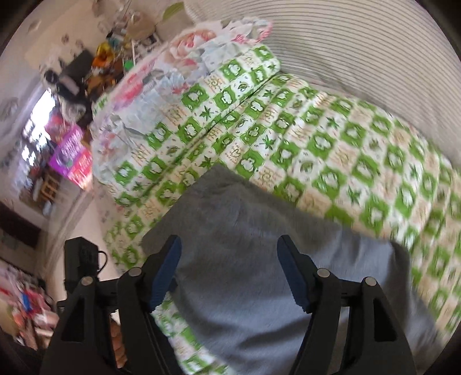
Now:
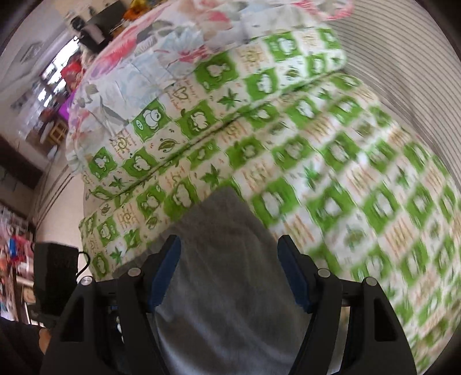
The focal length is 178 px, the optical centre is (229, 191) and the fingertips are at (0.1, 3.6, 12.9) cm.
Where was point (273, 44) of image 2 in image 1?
[225, 70]
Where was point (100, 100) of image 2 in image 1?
[123, 125]
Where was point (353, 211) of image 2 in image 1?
[300, 151]
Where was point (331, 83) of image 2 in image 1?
[271, 84]
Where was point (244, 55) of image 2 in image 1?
[209, 82]
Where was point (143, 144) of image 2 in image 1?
[155, 153]
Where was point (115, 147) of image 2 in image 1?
[135, 158]
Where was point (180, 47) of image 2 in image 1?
[171, 85]
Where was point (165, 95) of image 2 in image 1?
[166, 118]
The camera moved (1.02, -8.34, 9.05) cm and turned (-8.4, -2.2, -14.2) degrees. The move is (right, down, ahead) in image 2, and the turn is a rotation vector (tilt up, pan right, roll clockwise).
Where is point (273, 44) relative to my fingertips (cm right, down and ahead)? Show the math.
In image 1: (225, 70)
Lens distortion: too large to triangulate
Depth: about 15.1 cm
Right of the camera: about 5.1 cm
Down from the camera: about -17.1 cm
Offset = (right, down, depth) - fingertips = (5.1, -17.1, 15.1) - (0.1, 3.6, 12.9) = (5.0, -20.7, 2.2) cm
Between the fingers? no
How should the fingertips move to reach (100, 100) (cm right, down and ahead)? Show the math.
In image 1: (123, 125)
Lens distortion: too large to triangulate
Depth: about 13.6 cm
Right of the camera: about -14.0 cm
Down from the camera: about -9.8 cm
Offset = (right, down, depth) - fingertips = (-14.0, -9.8, 13.6) - (0.1, 3.6, 12.9) = (-14.1, -13.4, 0.7) cm
Between the fingers? no
